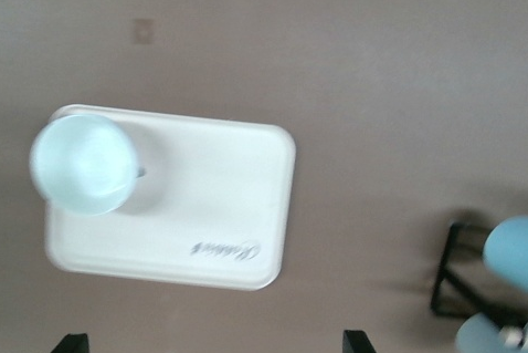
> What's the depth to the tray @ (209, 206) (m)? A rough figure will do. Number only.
0.56
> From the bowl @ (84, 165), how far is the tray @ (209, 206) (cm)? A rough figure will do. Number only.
16
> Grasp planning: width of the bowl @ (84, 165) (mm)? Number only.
125
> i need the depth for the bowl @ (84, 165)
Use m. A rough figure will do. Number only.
0.53
